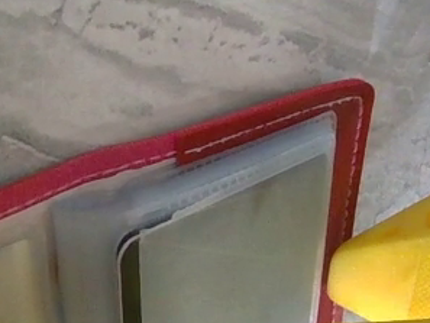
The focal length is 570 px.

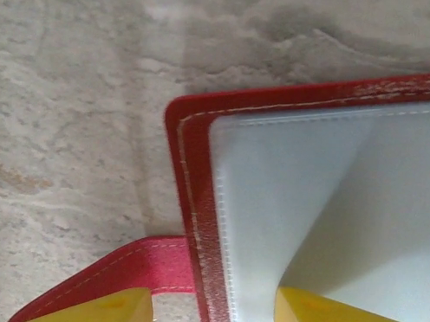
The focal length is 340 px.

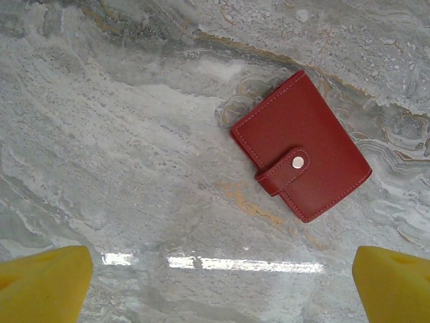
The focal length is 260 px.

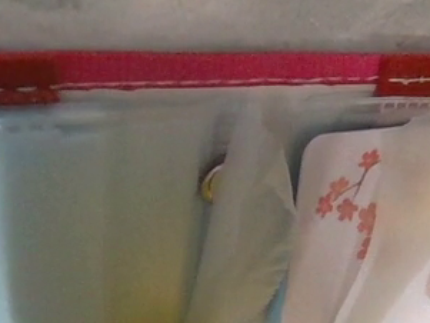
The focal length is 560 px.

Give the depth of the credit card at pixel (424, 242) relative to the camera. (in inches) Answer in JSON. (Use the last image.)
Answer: {"result_in": 3.8}
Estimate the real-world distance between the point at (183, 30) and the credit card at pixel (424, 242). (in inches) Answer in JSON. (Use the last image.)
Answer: {"result_in": 2.3}
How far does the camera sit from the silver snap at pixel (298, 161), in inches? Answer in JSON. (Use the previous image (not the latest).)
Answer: {"result_in": 8.0}
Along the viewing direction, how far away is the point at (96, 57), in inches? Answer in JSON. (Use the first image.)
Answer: {"result_in": 3.3}
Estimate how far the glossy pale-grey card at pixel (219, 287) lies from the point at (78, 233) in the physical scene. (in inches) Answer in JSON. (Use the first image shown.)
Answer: {"result_in": 1.2}
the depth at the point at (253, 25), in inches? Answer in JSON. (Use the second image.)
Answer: {"result_in": 2.8}
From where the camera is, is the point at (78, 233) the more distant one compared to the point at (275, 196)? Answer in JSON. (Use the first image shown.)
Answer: {"result": false}
